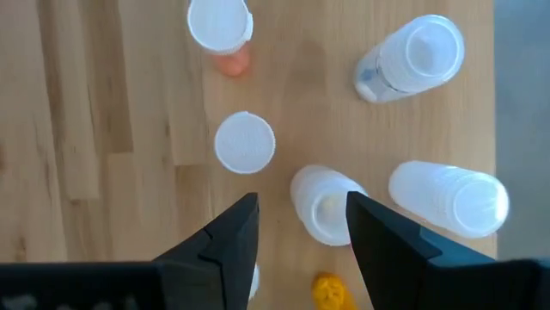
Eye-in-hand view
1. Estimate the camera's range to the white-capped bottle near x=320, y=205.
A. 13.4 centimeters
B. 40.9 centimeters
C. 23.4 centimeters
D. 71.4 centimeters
A
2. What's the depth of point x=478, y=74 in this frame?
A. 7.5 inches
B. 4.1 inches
A
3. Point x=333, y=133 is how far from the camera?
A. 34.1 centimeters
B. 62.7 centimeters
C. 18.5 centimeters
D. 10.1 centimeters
C
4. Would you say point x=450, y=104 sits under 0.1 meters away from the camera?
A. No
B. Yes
A
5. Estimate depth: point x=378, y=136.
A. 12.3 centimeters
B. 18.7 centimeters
B
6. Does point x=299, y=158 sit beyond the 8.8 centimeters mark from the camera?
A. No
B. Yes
B
